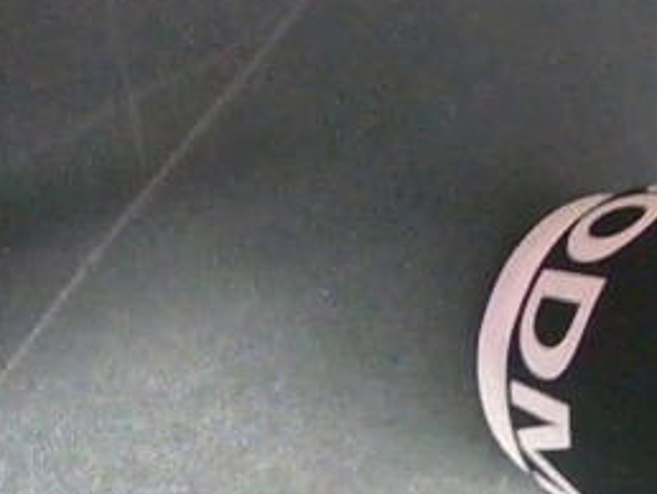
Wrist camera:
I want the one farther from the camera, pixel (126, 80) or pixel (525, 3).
pixel (525, 3)

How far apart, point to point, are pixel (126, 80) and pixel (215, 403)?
52 mm

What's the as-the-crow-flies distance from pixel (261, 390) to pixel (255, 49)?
55 mm

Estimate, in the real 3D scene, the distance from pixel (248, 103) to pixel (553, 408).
69 mm

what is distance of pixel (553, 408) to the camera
159 mm

